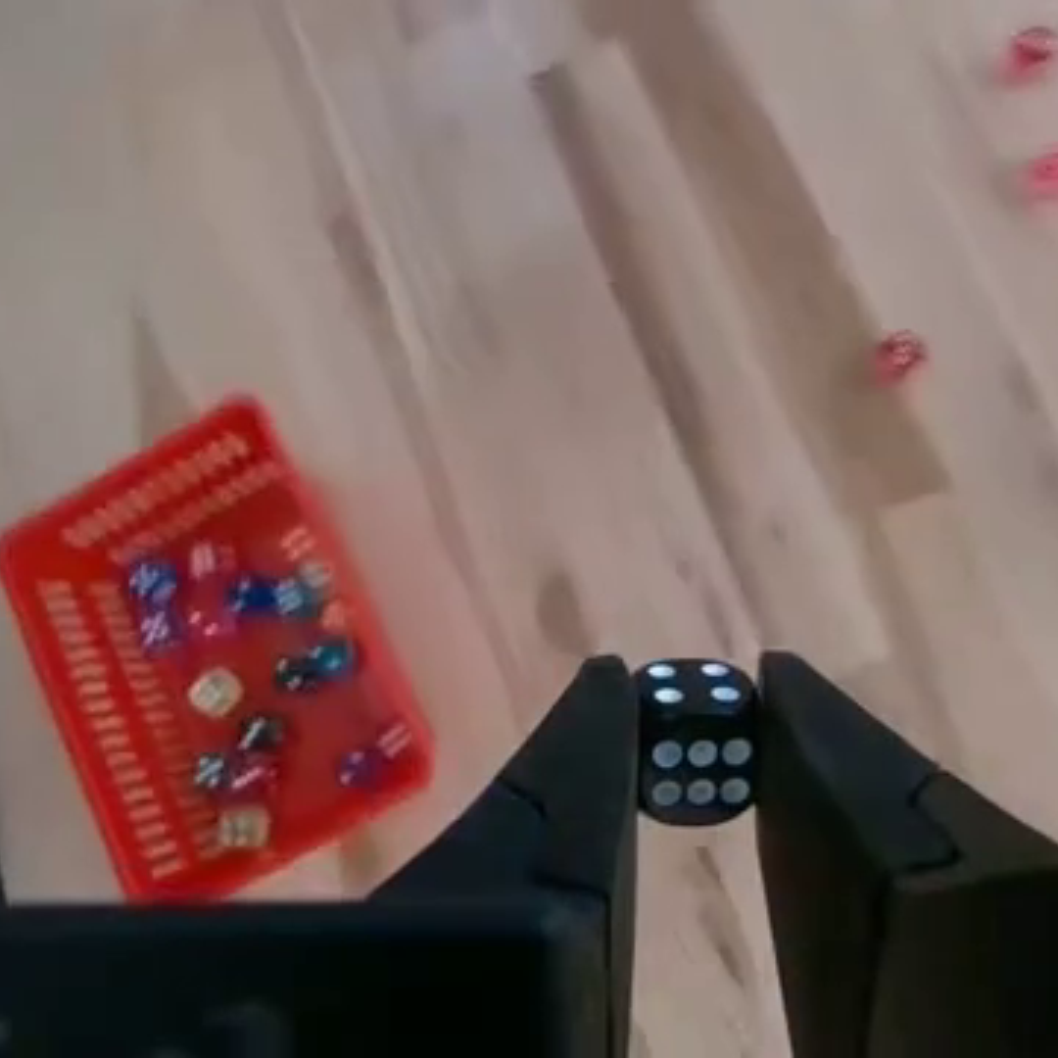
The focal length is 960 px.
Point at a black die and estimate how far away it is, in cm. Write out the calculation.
Position in the image: (697, 692)
Endpoints: (695, 659), (700, 823)
Size in pixels = sqrt((700 - 695)^2 + (823 - 659)^2) = 164 px
Actual size ≈ 1.7 cm
Depth = focal length * actual size / size in pixels = 960 * 1.7 / 164 = 10.0 cm
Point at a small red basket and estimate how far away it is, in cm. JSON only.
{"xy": [207, 489], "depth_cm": 36.9}
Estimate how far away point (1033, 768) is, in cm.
33.4
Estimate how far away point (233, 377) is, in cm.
40.4
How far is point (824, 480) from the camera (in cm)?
36.2
